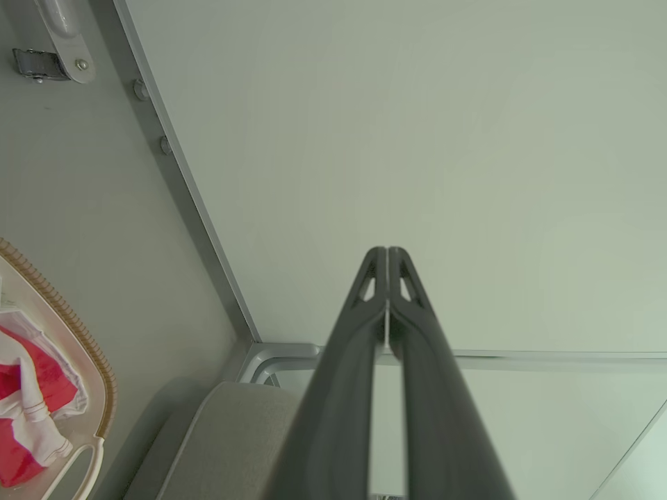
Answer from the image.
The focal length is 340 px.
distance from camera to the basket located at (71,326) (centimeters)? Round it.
approximately 40 cm
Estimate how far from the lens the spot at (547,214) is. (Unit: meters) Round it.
approximately 0.56 m
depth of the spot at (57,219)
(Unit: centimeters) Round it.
approximately 52 cm
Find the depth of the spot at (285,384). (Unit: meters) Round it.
approximately 1.06 m
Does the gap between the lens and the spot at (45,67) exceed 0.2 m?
yes
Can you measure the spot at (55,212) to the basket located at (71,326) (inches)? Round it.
approximately 9 in
